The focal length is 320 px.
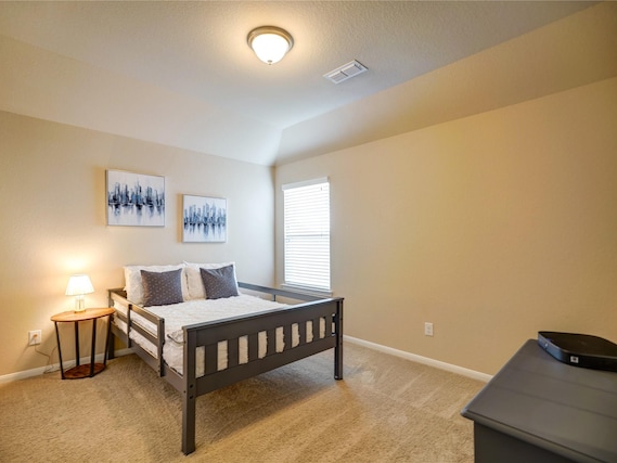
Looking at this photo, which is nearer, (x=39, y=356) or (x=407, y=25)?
(x=407, y=25)

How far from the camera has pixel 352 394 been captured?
249 cm

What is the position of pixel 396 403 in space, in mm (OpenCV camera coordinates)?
(642, 1266, 2353)

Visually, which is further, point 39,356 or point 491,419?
point 39,356

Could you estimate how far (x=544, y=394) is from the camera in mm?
1093

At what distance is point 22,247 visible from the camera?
8.86 ft

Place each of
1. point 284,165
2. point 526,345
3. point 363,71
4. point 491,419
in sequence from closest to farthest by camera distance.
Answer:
point 491,419
point 526,345
point 363,71
point 284,165

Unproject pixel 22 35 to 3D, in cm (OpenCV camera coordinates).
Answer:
(-198, -135, 214)

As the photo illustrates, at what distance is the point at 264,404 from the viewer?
232cm

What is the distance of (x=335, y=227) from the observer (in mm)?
3899

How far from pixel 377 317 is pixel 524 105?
2.35 meters

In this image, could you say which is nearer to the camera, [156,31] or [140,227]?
[156,31]

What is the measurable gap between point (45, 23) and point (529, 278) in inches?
154

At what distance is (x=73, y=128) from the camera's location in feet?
9.70

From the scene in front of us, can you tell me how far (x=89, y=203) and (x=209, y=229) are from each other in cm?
130

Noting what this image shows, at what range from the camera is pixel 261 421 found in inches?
83.1

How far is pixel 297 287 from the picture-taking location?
14.4 feet

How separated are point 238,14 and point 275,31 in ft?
0.84

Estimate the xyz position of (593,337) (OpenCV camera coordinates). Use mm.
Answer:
(1466, 547, 1676)

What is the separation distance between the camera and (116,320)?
3.02 meters

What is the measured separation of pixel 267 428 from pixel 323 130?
298 centimetres

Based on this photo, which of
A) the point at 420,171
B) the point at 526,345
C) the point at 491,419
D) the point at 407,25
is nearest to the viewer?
the point at 491,419

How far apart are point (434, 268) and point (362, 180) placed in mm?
1239
